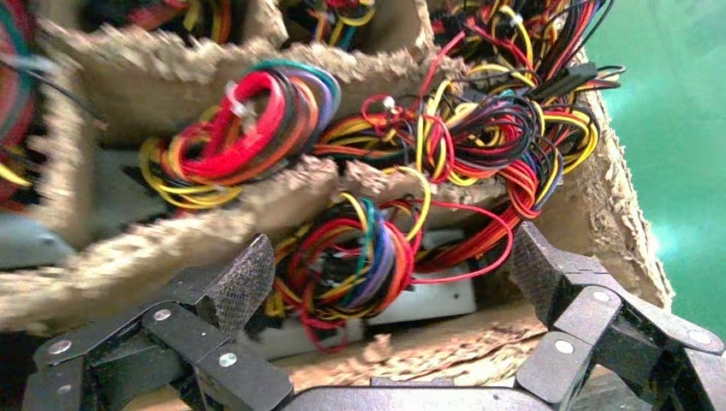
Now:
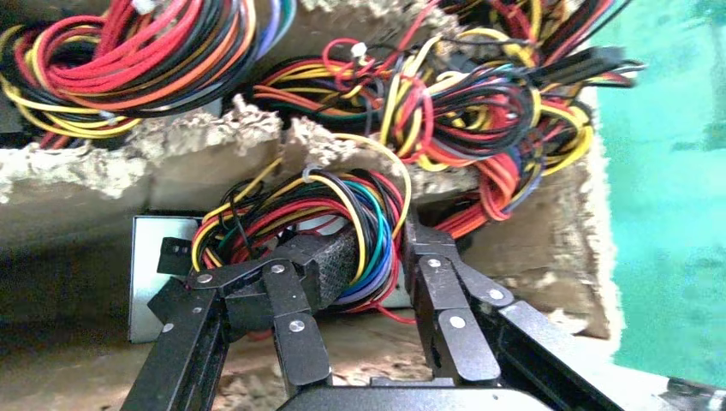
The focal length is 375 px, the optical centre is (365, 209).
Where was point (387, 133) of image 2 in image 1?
[421, 161]
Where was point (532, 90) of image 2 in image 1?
[535, 105]
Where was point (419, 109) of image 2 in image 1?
[442, 139]
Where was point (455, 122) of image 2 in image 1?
[476, 142]
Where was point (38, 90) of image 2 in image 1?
[176, 179]
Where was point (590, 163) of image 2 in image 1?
[609, 152]
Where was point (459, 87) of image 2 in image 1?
[472, 116]
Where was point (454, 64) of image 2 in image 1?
[467, 98]
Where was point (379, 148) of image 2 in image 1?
[417, 175]
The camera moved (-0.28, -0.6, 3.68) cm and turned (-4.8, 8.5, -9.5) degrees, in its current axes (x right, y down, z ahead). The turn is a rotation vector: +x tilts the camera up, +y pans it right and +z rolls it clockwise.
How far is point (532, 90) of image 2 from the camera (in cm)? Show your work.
In image 1: (535, 105)
Lens distortion: small
With the camera's turn undone = (535, 105) rotated by (4.8, -8.5, 9.5) degrees = (492, 102)
Disparity in x = 492 − 532 = -40 px
Pixels from centre = 492 − 365 = 127 px
Depth = (focal length × move right − pixels from centre × move ahead) ÷ disparity = (375 × (-0.28) − 127 × 3.68) ÷ (-40) = (-105 − 467.36) ÷ (-40) = -572.36 ÷ (-40) = 14.3 cm
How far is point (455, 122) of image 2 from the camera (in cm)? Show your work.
In image 1: (476, 142)
Lens distortion: small
With the camera's turn undone = (476, 142) rotated by (4.8, -8.5, 9.5) degrees = (431, 127)
Disparity in x = 431 − 455 = -24 px
Pixels from centre = 431 − 365 = 66 px
Depth = (focal length × move right − pixels from centre × move ahead) ÷ disparity = (375 × (-0.28) − 66 × 3.68) ÷ (-24) = (-105 − 242.88) ÷ (-24) = -347.88 ÷ (-24) = 14.5 cm
